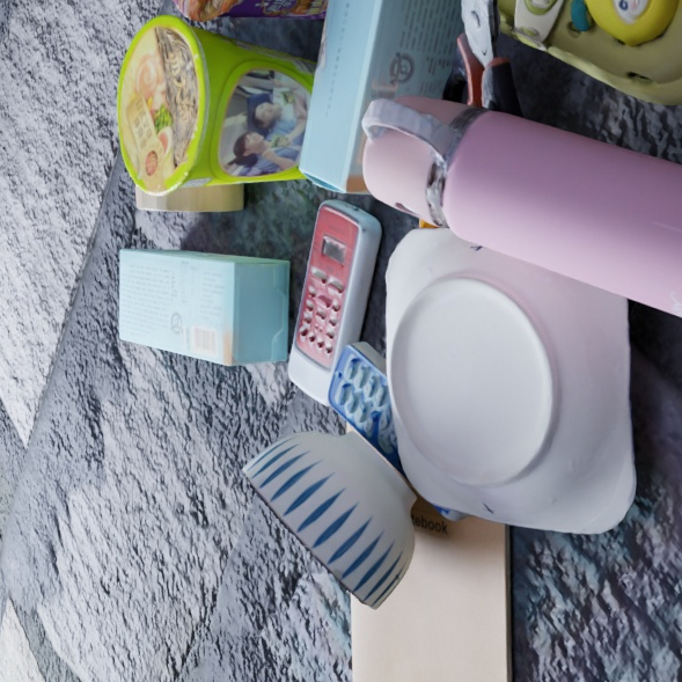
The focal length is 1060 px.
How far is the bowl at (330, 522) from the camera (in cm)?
64.2
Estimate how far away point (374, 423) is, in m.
0.634
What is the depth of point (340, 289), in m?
0.706
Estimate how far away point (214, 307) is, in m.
0.786
